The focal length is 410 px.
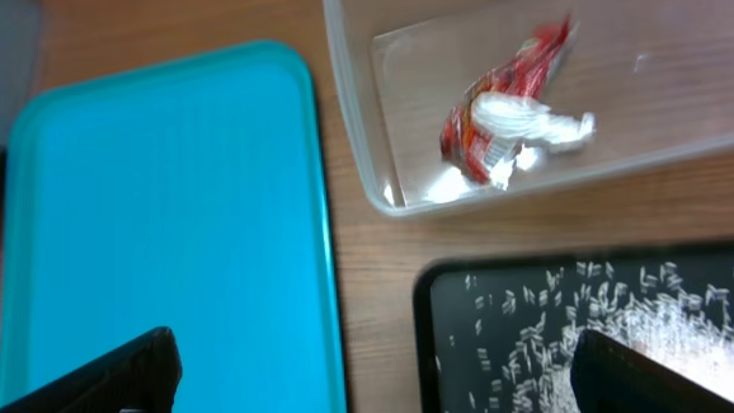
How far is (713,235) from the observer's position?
0.28 m

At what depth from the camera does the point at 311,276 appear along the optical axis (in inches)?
13.14

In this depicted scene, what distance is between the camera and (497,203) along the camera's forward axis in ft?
1.04

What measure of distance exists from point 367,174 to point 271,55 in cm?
19.7

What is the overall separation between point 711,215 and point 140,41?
0.52 meters

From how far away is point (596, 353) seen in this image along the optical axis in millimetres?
85

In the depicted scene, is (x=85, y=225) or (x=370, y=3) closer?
(x=370, y=3)

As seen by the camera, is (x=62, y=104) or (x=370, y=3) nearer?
(x=370, y=3)

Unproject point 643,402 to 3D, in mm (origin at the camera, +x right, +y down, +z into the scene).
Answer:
(48, 34, 70)

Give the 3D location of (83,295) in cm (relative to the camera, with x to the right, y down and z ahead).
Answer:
(-25.5, 8.0, 37.3)

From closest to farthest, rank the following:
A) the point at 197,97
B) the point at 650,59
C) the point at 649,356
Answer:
the point at 649,356
the point at 650,59
the point at 197,97

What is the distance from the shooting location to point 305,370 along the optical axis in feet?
1.06

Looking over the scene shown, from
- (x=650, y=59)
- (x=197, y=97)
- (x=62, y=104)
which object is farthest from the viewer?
(x=62, y=104)

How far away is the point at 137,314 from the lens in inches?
14.14

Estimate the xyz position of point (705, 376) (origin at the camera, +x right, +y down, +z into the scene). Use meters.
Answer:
(0.223, 0.112, 0.266)

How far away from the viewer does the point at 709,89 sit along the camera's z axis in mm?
296

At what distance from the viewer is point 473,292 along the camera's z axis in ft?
1.00

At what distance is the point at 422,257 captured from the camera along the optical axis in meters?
0.32

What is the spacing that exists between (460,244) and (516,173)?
6.9 centimetres

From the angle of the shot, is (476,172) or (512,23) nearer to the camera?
(476,172)

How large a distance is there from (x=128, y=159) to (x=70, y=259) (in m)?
0.11

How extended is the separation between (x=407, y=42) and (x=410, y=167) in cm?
10.9

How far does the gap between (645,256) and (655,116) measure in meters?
0.10
